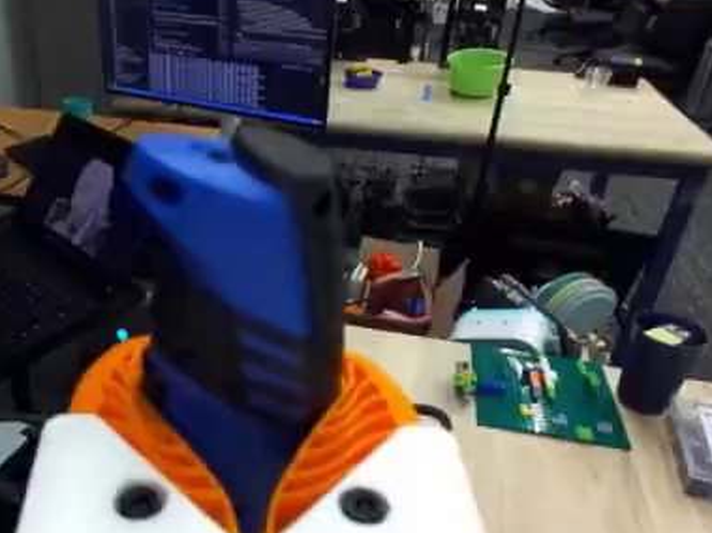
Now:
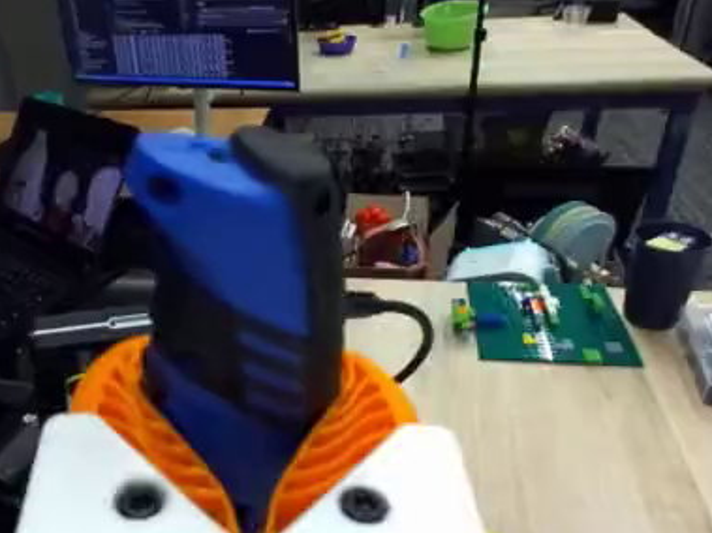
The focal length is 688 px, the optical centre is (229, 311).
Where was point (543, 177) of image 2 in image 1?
[550, 232]
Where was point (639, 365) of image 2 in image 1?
[627, 448]
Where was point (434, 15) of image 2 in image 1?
[461, 61]
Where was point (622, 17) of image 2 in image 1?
[642, 83]
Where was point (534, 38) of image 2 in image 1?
[554, 95]
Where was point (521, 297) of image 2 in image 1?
[521, 367]
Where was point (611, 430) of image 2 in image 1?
[594, 510]
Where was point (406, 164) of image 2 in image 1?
[416, 199]
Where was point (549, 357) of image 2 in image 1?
[543, 430]
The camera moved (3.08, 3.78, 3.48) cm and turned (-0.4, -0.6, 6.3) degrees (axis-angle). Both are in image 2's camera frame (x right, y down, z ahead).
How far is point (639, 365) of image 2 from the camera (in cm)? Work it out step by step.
Same point in image 1: (627, 448)
Lens distortion: small
With the camera's turn undone = (627, 448) rotated by (0.4, 0.6, -6.3) degrees = (649, 399)
Disparity in y = 399 - 365 = 34 px
Pixels from centre = 399 - 311 = 88 px
Depth = (focal length * move down - pixels from centre * move ahead) / disparity = (688 * 3.78 - 88 * 3.48) / 34 = (2600.64 - 306.24) / 34 = 2294.4 / 34 = 67.5 cm
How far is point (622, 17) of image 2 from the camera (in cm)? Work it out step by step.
Same point in image 1: (642, 83)
Lens distortion: small
With the camera's turn undone = (642, 83) rotated by (0.4, 0.6, -6.3) degrees = (625, 31)
Disparity in y = 31 - 17 = 14 px
Pixels from centre = 31 - 311 = -280 px
Depth = (focal length * move down - pixels from centre * move ahead) / disparity = (688 * 3.78 - (-280) * 3.48) / 14 = (2600.64 - (-974.4)) / 14 = 3575.04 / 14 = 255.4 cm
